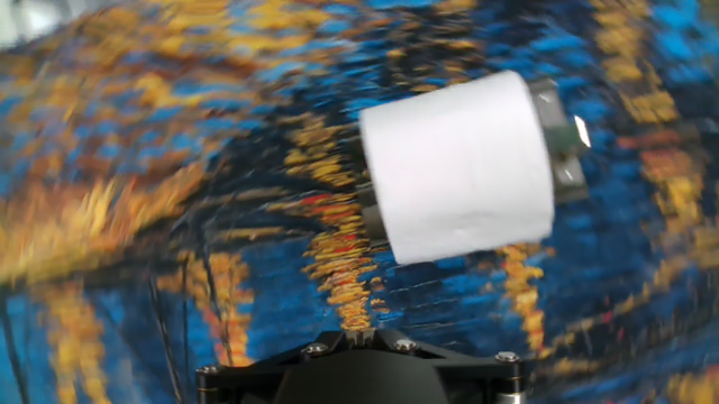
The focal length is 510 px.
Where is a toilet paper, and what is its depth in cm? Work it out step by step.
Location: (457, 156)
Opposite edges: (376, 194), (546, 149)
Size in pixels = sqrt((546 - 376)^2 + (194 - 149)^2) = 176 px
Real size ≈ 10.8 cm
Distance from the camera = focal length * real size / size in pixels = 510 * 10.8 / 176 = 31.3 cm
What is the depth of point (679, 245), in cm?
41.3
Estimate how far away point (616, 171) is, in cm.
41.9
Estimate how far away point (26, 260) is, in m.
0.462
